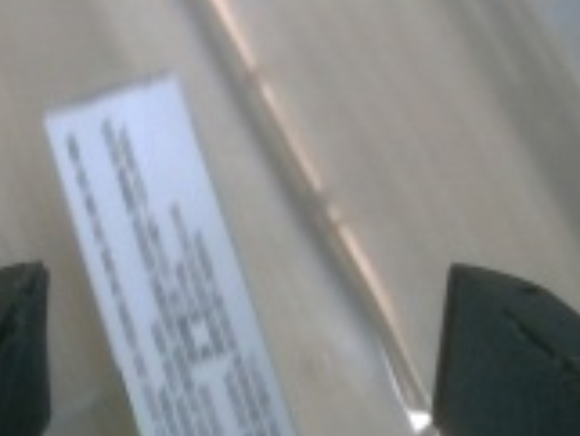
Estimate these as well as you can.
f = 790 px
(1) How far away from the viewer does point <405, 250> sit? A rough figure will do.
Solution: 25 centimetres
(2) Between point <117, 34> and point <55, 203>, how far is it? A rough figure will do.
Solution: 6 centimetres
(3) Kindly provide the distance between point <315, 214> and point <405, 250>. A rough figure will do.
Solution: 3 centimetres
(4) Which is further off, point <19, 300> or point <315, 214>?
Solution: point <315, 214>
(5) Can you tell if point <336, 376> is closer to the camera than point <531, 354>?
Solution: no
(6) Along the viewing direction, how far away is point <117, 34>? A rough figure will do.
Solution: 25 centimetres
